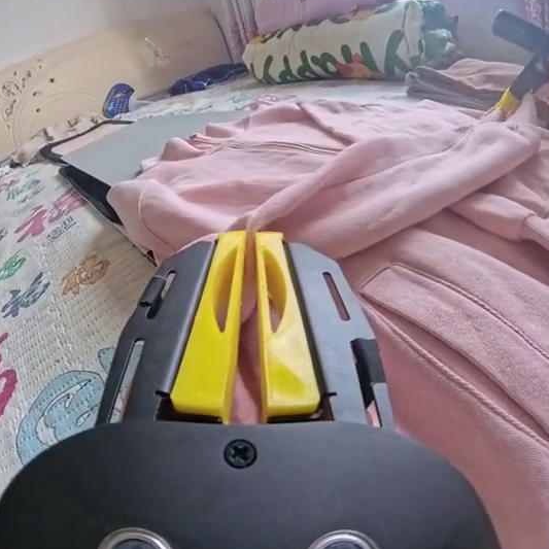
Input: Depth to pixel (310, 155), please.
Options: 43 cm | 27 cm
Output: 43 cm
Input: Can you measure pixel (74, 316) to pixel (186, 162)?
Options: 10 cm | 19 cm | 36 cm
Output: 36 cm
Input: What's the distance from my viewpoint to pixel (376, 3)?
Options: 90 cm | 178 cm | 64 cm | 126 cm
Output: 90 cm
Input: From where this photo was taken, how far away is pixel (297, 34)?
Options: 118 cm | 229 cm | 31 cm | 60 cm
Output: 118 cm
Input: How far into the scene is pixel (12, 168), counting from the camera?
Options: 127 cm | 65 cm | 34 cm | 246 cm
Output: 127 cm
Input: Determine the distance from pixel (376, 3) to pixel (297, 34).
Options: 7 cm | 13 cm | 46 cm | 25 cm
Output: 46 cm
Input: I'd like the distance from the camera to pixel (74, 316).
Options: 9 cm | 29 cm | 16 cm | 5 cm
Output: 29 cm
Input: Depth check: which is nearer the camera, pixel (352, 5) or pixel (186, 162)?
Options: pixel (352, 5) | pixel (186, 162)
Output: pixel (186, 162)
